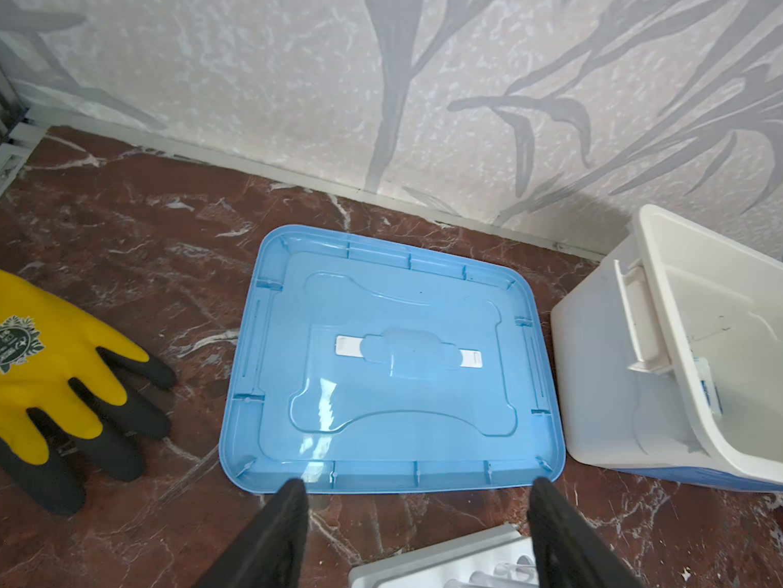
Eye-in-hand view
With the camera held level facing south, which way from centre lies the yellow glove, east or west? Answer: east
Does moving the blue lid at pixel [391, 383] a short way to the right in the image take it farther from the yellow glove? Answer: yes
